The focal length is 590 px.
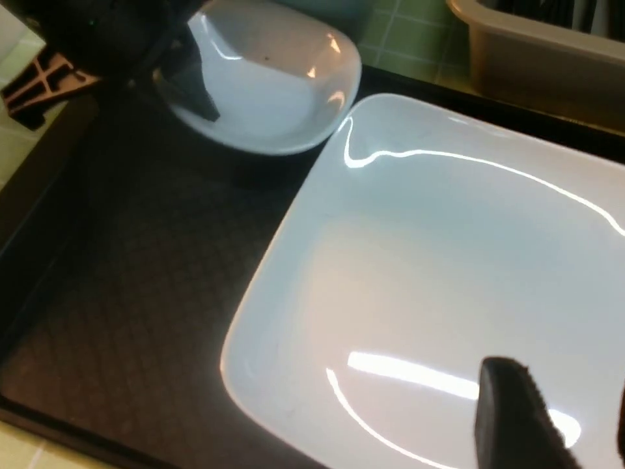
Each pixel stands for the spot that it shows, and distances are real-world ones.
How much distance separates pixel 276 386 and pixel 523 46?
0.246m

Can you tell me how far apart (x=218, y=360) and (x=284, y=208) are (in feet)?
0.343

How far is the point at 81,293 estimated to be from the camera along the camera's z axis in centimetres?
35.5

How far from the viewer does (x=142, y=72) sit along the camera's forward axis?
1.006 feet

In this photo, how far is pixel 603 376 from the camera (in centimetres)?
32.1

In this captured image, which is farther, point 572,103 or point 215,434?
point 572,103

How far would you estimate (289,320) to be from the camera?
0.342m

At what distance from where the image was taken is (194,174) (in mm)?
391

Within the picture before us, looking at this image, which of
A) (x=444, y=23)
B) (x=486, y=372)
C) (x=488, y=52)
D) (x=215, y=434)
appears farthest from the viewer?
(x=444, y=23)

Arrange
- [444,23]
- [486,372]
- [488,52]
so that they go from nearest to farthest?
[486,372] → [488,52] → [444,23]

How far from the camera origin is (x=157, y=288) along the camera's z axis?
1.163 feet

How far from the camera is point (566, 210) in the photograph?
1.217 ft

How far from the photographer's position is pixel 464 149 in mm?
393

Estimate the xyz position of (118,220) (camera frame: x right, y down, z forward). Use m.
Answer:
(-0.120, -0.009, 0.377)

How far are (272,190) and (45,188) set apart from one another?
13.2cm

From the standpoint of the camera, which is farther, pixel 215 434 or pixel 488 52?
pixel 488 52

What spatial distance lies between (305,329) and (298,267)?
1.55 inches

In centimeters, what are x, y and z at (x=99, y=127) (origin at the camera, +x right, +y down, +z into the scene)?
(-13.4, -6.7, 38.4)

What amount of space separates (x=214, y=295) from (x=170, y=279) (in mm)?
29

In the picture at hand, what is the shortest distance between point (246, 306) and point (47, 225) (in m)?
0.127

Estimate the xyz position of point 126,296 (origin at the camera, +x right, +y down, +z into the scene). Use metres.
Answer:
(-0.108, 0.036, 0.352)

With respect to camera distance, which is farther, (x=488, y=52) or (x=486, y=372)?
(x=488, y=52)

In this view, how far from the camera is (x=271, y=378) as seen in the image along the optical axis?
0.327m
